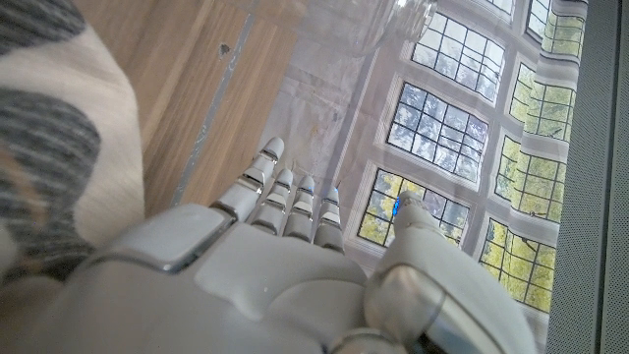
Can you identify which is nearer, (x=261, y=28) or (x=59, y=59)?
(x=59, y=59)

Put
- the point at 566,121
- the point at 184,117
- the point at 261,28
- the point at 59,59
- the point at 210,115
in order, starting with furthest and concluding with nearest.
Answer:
the point at 566,121, the point at 261,28, the point at 210,115, the point at 184,117, the point at 59,59

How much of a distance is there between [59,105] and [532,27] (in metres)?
1.056

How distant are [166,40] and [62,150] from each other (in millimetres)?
120

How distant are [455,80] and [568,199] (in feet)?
2.013

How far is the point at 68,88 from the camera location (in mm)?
87

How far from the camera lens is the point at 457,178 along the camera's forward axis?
0.572m

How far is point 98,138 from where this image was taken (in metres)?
0.087

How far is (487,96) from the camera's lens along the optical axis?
61.8 cm

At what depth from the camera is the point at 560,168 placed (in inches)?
25.15

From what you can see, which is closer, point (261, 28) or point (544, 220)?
point (261, 28)

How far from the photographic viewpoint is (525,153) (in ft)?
2.186

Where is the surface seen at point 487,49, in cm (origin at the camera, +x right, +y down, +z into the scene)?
(49.2, -36.2, 63.3)

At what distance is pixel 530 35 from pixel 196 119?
3.186 feet

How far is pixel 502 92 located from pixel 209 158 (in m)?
0.790

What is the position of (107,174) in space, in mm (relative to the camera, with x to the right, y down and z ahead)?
(-109, -5, 113)

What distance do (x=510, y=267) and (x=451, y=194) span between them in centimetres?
28.1

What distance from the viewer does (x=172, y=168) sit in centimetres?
21.4

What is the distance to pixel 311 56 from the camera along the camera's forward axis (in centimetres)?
56.0

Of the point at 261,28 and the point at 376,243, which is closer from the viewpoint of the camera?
the point at 261,28

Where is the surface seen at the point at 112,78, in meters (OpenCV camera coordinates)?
(-0.094, -0.045, 0.100)

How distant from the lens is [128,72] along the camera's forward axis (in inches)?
5.32

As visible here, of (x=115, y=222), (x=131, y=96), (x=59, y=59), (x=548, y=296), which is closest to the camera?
(x=59, y=59)
